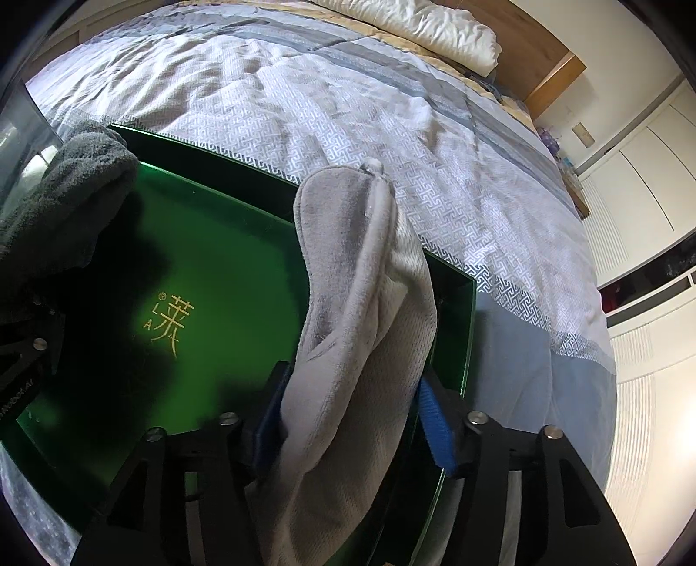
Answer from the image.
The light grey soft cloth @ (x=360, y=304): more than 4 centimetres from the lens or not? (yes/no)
yes
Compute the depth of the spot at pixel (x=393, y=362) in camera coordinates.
From the viewpoint of this photo, the spot at pixel (x=393, y=362) is 10.9 centimetres away.
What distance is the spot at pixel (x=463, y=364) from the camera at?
In camera coordinates, the spot at pixel (x=463, y=364) has a depth of 13.0 centimetres.
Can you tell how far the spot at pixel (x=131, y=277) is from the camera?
The range from the camera to the spot at pixel (x=131, y=277) is 11.4 centimetres.
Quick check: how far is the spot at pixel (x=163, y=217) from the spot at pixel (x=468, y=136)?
The Euclidean distance from the spot at pixel (x=163, y=217) to the spot at pixel (x=468, y=136) measures 39.5 centimetres.
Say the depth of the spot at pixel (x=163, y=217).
The distance between the lens and the spot at pixel (x=163, y=217) is 13.2 centimetres.
